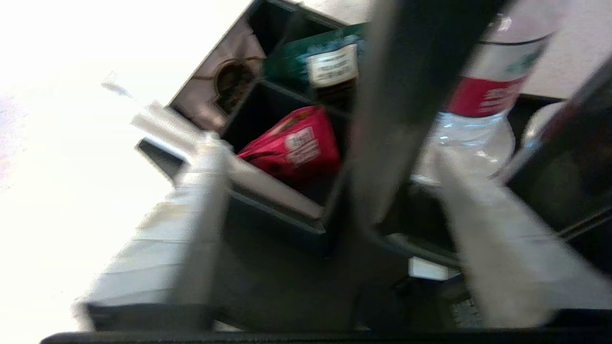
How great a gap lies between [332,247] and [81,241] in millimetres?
194

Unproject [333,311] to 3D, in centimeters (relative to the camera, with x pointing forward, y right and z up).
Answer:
(18.5, 1.5, -8.4)

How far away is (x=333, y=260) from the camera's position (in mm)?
201

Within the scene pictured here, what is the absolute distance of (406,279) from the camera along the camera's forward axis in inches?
7.41

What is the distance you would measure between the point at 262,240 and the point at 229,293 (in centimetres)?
4.0

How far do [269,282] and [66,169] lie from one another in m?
0.218

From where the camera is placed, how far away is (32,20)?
1.323 feet

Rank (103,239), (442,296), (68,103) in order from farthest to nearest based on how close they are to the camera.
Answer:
(68,103)
(103,239)
(442,296)

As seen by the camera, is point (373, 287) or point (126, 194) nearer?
point (373, 287)

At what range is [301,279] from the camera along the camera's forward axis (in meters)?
0.196

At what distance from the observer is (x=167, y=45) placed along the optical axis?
349mm

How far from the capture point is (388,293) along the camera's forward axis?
0.183 m

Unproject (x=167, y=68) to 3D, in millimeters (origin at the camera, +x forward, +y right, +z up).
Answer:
(328, -151, 112)

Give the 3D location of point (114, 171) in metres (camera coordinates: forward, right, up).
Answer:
(0.266, -0.168, 0.001)

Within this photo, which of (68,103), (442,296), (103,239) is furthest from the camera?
(68,103)

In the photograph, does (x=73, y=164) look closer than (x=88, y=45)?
Yes

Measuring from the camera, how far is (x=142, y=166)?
0.871ft

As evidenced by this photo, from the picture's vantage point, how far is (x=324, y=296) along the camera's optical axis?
189 millimetres

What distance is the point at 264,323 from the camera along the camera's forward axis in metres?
0.187

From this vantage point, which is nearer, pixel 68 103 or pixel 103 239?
pixel 103 239

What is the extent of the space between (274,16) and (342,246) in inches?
7.06

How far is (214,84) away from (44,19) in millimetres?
368
